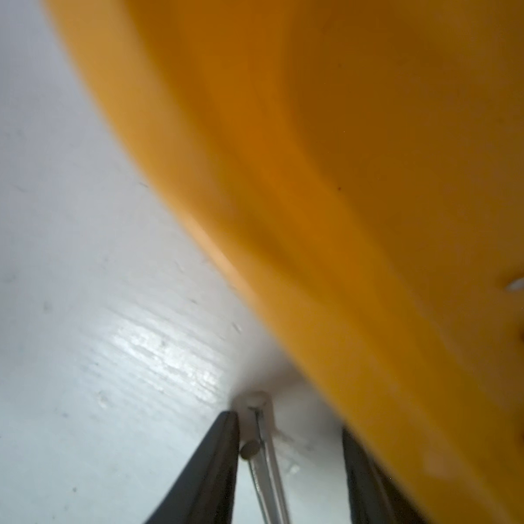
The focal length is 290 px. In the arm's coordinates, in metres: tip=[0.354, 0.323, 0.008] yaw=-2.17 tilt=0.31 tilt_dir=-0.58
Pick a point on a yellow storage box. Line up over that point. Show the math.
Yellow storage box: at (415, 158)
Where the gripper would land: (292, 426)
Gap right in the picture ≈ 0.031 m
Gap up in the picture ≈ 0.077 m
Picture right, in the arm's axes = (cos(yaw), sin(yaw)) = (cos(-2.17), sin(-2.17)) = (-0.564, -0.826)
Picture up, in the arm's axes = (-sin(yaw), cos(yaw)) = (0.826, -0.564)
Move = gap right * picture right + gap up * picture up = 0.031 * (-0.564, -0.826) + 0.077 * (0.826, -0.564) = (0.046, -0.069) m
New position = tip + move = (0.354, 0.323) + (0.046, -0.069) = (0.400, 0.254) m
Distance to move = sqrt(0.046^2 + (-0.069)^2) = 0.083 m
Lined up before the move (within 0.02 m)? 0.083 >= 0.02, so no
